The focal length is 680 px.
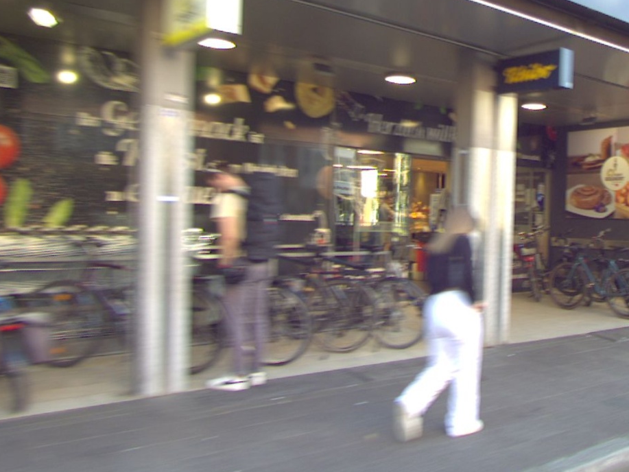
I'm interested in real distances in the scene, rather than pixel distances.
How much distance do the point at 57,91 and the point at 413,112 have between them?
4.94m

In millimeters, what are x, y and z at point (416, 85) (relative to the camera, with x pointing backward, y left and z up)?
(-9748, -1481, 2096)

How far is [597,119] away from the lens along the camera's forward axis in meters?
11.3

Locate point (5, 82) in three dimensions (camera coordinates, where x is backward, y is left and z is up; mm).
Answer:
(-7292, 3074, 1485)

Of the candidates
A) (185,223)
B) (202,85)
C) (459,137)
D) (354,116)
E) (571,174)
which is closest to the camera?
(185,223)

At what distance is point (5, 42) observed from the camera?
7.28 meters

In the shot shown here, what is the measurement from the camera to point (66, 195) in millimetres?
7643

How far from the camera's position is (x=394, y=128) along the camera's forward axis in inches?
392

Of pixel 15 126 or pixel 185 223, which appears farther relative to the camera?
pixel 15 126

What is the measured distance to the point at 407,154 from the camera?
33.7 feet

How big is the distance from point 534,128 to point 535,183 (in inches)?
51.1

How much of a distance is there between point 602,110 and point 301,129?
550 centimetres

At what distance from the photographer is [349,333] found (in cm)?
736

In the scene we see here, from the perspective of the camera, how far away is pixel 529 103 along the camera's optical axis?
9631 mm

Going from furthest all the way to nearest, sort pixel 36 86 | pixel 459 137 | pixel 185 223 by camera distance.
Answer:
pixel 36 86 > pixel 459 137 > pixel 185 223

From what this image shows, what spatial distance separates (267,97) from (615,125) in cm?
611

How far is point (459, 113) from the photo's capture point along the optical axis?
6939 mm

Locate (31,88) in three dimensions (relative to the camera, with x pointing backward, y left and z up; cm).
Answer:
(-740, 286, 145)

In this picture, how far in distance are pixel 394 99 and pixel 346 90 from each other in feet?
2.77

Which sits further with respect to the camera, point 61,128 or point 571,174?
point 571,174

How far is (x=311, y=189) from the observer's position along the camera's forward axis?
9304mm

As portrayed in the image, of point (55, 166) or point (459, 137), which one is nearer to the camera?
point (459, 137)

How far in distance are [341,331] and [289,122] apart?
3332mm
